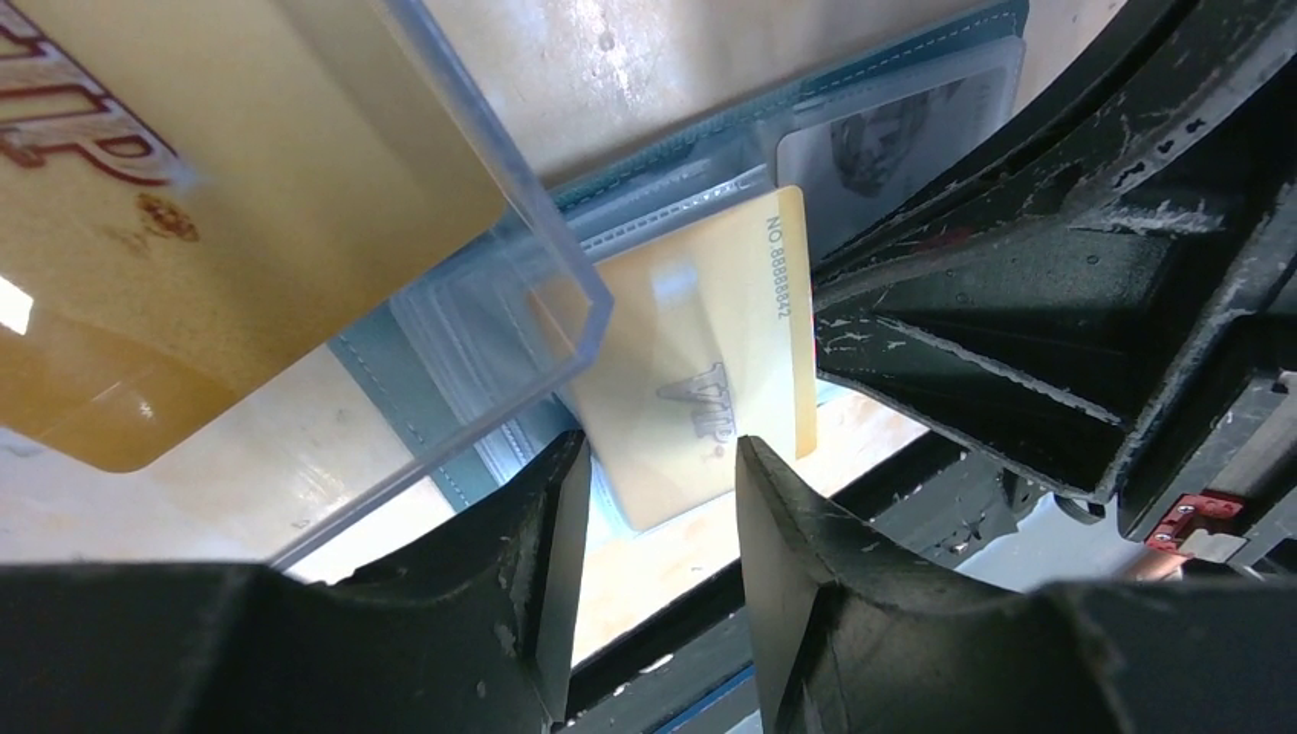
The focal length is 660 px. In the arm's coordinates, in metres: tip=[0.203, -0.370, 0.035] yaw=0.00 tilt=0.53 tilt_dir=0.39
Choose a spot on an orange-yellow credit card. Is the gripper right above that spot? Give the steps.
Orange-yellow credit card: at (245, 179)
Going straight down, the gripper lands at: (657, 449)
Gap right in the image ≈ -0.056 m
Gap up in the image ≈ 0.083 m
Image right, in the arm's axes = (cos(yaw), sin(yaw)) = (cos(0.00), sin(0.00)) = (1.000, 0.000)
Image up, in the arm's axes = (-sin(yaw), cos(yaw)) = (0.000, 1.000)
Move = gap right · image right + gap up · image up = -0.056 · (1.000, 0.000) + 0.083 · (0.000, 1.000) = (-0.056, 0.083) m
Target = tip + move = (0.203, -0.370) + (-0.056, 0.083) = (0.147, -0.287) m
Distance to move = √((-0.056)² + 0.083²) = 0.100 m
Lined up (within 0.02 m)? 0.100 ≥ 0.02, so no
